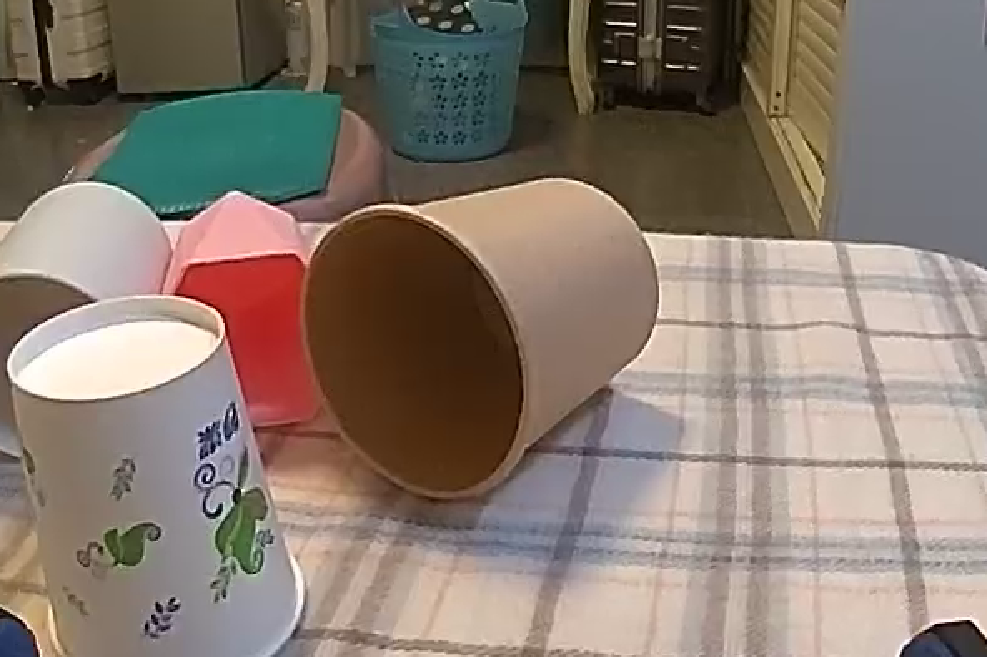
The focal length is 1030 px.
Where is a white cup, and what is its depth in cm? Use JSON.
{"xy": [172, 574], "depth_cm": 22.4}
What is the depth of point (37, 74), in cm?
280.5
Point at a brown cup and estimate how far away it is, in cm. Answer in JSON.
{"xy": [431, 296], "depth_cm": 35.3}
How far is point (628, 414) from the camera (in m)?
0.343
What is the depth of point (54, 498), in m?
0.217
